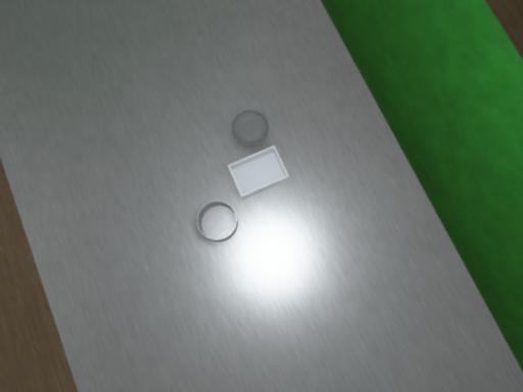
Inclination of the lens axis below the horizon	78 deg
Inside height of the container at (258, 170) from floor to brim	0.034 metres
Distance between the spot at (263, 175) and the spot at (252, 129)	0.115 metres
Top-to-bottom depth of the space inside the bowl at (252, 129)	0.019 metres
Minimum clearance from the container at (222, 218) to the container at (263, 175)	0.032 metres
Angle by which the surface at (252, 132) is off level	0 deg
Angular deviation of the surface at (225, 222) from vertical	90 deg
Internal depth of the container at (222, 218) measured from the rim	0.048 metres
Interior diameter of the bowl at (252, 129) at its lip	0.086 metres
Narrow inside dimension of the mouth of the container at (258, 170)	0.072 metres
